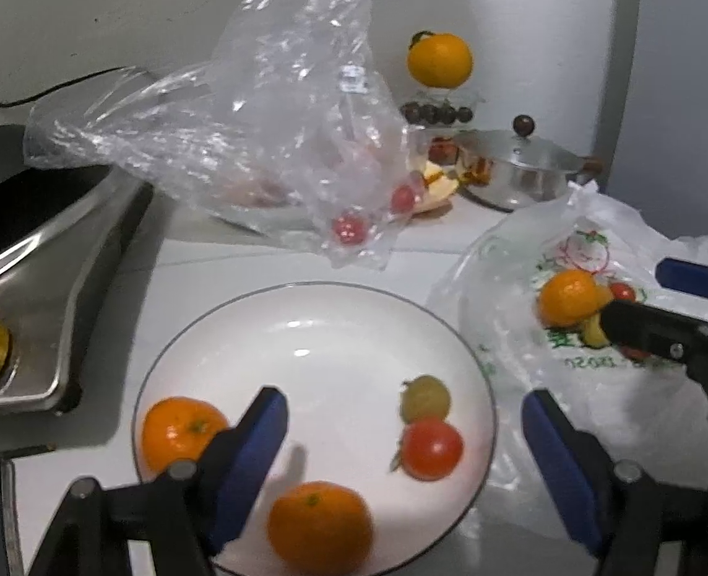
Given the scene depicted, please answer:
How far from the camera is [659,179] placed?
1.590ft

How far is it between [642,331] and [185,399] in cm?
18.8

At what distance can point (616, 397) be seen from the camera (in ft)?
0.628

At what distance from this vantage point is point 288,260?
1.082 ft

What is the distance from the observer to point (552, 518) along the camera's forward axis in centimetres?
13.6

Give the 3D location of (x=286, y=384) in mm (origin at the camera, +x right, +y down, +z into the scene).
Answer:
(-39, 54, 209)

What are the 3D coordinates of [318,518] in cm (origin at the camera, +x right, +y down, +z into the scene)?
(-1.4, 7.9, 11.3)

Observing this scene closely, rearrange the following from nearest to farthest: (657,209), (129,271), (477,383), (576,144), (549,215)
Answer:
(477,383) → (549,215) → (129,271) → (657,209) → (576,144)

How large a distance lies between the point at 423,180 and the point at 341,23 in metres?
0.182

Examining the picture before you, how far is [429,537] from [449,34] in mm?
587

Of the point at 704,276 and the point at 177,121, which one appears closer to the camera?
the point at 704,276

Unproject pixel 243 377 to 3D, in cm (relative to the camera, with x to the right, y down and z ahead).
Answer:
(-6.5, 5.1, 21.1)

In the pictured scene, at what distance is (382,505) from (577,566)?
0.317ft

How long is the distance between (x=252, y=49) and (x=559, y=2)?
732mm

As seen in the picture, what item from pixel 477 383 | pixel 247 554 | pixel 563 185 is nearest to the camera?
pixel 247 554

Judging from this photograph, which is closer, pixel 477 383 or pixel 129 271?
pixel 477 383

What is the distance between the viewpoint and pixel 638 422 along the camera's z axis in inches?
6.78

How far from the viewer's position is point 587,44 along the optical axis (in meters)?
0.618

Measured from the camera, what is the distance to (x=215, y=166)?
320mm

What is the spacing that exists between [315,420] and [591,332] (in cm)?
19.1

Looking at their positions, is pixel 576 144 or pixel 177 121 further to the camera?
pixel 576 144

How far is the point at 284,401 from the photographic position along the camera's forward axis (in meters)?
0.116

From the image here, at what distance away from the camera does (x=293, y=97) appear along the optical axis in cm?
27.9
